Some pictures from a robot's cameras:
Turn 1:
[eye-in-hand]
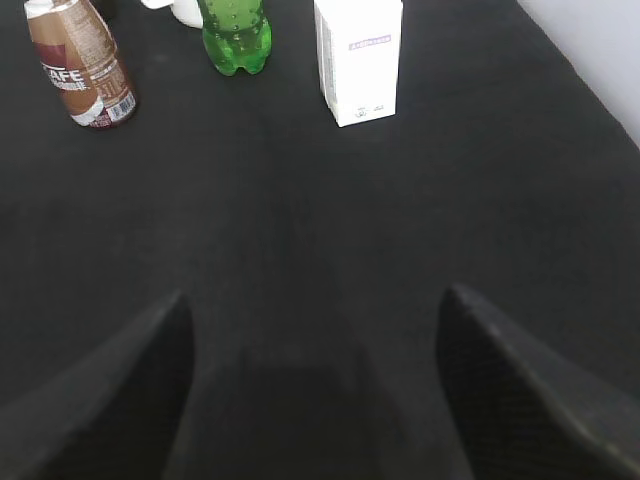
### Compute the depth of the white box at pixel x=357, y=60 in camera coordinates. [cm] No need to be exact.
34

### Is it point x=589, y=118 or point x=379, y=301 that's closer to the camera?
point x=379, y=301

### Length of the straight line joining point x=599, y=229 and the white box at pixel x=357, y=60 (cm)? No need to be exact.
19

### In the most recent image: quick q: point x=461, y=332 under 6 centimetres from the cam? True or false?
False

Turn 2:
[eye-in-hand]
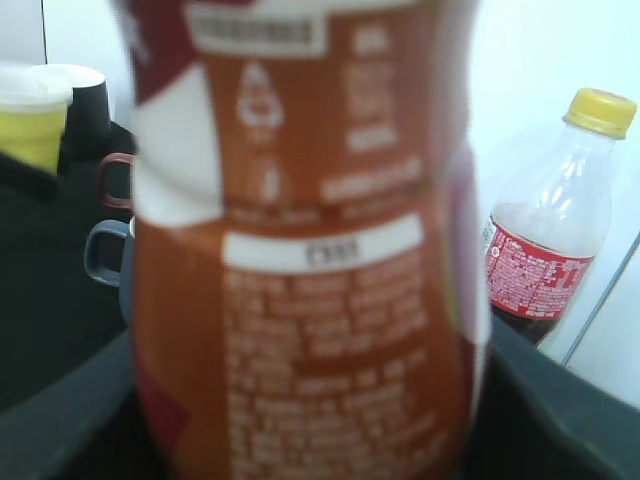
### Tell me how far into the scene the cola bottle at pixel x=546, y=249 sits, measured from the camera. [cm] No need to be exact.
26

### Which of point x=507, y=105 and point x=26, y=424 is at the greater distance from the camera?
point x=507, y=105

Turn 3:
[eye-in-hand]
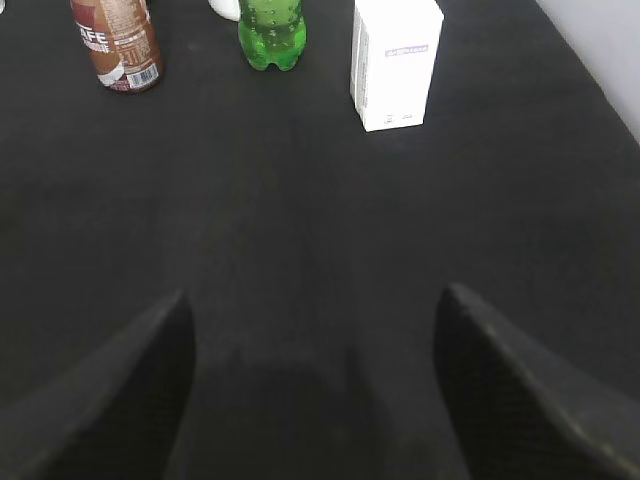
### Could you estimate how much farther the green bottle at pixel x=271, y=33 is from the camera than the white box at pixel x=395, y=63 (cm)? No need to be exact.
7

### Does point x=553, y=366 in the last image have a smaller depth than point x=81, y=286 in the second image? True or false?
True

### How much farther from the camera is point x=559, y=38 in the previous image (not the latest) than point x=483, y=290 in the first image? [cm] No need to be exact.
5

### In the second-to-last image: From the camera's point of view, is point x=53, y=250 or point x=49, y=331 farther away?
point x=53, y=250

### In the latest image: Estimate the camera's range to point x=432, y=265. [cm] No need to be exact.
31

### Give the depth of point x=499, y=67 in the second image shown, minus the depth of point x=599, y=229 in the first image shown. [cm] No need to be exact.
5

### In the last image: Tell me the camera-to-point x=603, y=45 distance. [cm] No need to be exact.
44

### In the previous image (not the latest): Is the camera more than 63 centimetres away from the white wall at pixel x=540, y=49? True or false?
False

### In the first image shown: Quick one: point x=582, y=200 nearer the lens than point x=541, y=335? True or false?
False

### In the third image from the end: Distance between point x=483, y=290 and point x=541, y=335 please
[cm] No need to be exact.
4

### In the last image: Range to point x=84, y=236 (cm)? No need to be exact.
32

